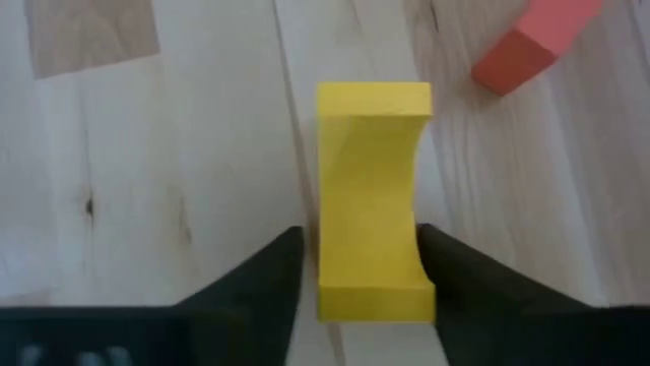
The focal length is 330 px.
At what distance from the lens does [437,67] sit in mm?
110

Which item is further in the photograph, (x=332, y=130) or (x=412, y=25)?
(x=412, y=25)

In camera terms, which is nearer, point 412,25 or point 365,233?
point 365,233

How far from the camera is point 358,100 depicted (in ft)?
0.268

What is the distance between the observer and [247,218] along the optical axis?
109 millimetres

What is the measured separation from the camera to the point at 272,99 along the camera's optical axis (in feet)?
0.362

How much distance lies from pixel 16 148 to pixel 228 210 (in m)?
0.076

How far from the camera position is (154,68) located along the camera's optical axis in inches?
4.39

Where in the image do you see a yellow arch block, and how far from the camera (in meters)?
[371,193], 0.090 meters

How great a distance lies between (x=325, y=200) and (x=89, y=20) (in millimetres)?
104

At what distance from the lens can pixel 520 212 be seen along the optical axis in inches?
4.26

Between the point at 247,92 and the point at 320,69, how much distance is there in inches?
1.01

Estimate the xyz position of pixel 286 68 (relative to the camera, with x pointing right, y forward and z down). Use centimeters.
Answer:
(-1.4, 11.1, -4.0)

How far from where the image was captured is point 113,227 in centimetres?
11.0

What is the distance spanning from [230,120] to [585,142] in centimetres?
11.8

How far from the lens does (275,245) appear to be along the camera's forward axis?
89 mm

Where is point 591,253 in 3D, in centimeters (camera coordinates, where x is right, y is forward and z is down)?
(8.6, 10.7, 2.2)

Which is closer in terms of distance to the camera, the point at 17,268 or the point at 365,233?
the point at 365,233
